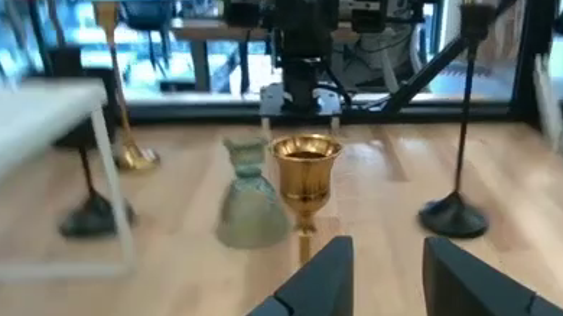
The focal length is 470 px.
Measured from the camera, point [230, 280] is 40.4 cm away.
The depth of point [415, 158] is 63.4 cm.
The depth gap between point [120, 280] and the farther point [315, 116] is 35.2 cm.
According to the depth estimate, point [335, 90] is 80.1 cm from the camera.
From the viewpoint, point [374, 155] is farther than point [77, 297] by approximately 25.5 cm.
